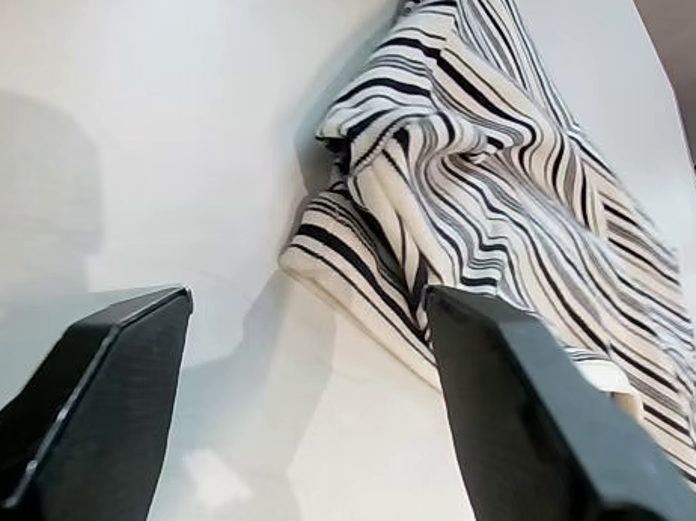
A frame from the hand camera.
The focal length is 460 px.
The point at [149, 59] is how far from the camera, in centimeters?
11.5 centimeters
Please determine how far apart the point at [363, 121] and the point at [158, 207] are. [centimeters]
6.4 centimeters
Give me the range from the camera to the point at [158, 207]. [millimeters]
107 millimeters
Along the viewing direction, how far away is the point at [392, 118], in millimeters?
139 millimeters
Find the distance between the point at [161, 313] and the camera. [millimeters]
85 millimeters
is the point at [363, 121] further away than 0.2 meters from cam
No
